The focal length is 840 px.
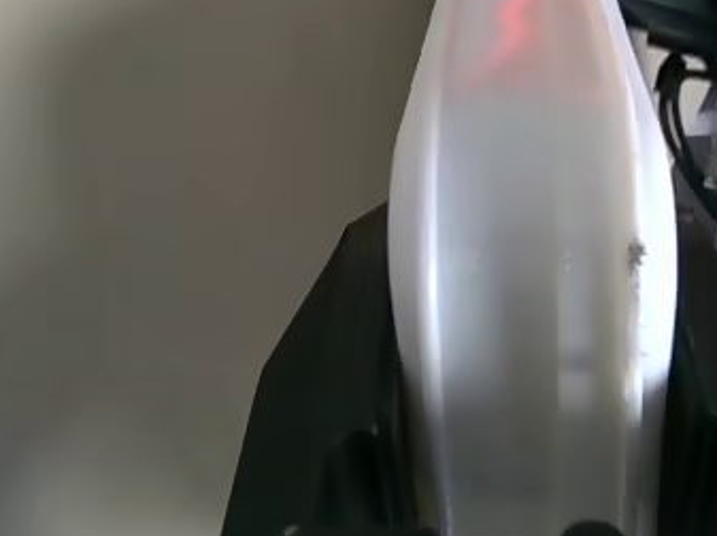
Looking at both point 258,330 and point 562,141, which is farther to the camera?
point 258,330

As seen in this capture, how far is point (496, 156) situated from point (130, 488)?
0.067 m

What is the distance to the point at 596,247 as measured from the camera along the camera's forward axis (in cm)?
8.1

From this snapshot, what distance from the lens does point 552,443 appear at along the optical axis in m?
0.085

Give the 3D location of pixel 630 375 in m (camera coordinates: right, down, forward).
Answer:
(0.027, 0.011, 0.082)

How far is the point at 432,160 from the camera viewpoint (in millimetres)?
89

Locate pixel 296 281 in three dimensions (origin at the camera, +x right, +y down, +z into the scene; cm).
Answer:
(-1.0, 0.2, 15.0)

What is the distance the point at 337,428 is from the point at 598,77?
0.045 meters

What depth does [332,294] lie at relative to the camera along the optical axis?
9.6cm

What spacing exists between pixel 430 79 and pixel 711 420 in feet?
0.154

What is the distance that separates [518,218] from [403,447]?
0.085 feet

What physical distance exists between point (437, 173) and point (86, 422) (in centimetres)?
5.5

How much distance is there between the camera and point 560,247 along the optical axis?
0.082 m

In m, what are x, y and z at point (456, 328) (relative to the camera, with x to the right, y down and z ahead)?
(0.010, 0.006, 0.086)

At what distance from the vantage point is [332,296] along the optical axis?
9.6 centimetres

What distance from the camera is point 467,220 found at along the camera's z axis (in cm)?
8.6

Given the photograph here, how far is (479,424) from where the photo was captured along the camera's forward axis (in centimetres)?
8.7

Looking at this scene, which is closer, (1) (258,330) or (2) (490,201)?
(2) (490,201)

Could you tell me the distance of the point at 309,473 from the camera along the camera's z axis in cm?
7.6

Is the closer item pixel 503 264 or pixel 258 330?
pixel 503 264
